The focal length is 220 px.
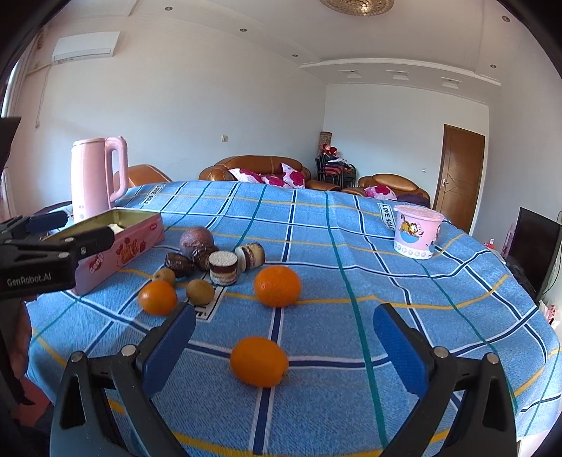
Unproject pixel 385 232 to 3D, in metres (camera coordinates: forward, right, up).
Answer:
(0.436, 0.224, 0.022)

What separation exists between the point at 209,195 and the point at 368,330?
464 mm

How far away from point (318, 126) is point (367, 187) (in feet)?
5.79

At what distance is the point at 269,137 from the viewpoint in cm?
322.7

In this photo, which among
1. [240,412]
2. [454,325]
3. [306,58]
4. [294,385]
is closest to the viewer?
[240,412]

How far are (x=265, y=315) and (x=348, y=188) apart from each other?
11.638 feet

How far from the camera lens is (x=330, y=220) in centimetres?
45.8

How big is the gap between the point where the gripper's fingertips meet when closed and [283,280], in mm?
74

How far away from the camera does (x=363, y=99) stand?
138.03 inches

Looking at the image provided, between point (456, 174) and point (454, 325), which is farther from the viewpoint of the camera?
point (456, 174)

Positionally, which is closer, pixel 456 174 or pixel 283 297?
pixel 283 297

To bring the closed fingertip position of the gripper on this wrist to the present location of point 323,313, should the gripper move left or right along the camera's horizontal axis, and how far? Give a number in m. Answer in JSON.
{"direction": "right", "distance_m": 0.038}

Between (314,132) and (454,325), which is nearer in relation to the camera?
(454,325)

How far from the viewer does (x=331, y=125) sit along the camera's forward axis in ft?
13.45

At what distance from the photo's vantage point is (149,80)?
5.071ft

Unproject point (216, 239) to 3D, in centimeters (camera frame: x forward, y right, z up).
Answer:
(34.6, -11.1, 0.4)

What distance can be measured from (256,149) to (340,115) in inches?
86.45

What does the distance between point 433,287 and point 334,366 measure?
0.21 meters

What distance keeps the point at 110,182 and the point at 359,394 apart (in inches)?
25.23

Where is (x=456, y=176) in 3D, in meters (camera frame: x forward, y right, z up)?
(2.880, 3.167, 1.194)

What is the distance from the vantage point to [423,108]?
112.03 inches

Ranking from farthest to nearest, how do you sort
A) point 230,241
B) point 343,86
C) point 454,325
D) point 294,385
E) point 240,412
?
point 343,86 → point 230,241 → point 454,325 → point 294,385 → point 240,412

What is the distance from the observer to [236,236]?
0.36 m

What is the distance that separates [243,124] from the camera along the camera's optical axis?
2.78 metres

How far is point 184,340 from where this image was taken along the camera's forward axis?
87mm

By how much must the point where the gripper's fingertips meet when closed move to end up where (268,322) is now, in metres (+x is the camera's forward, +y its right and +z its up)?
(0.059, -0.015, -0.037)

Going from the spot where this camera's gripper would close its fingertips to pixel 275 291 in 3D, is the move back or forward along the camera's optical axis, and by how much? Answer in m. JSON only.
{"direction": "forward", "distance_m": 0.070}
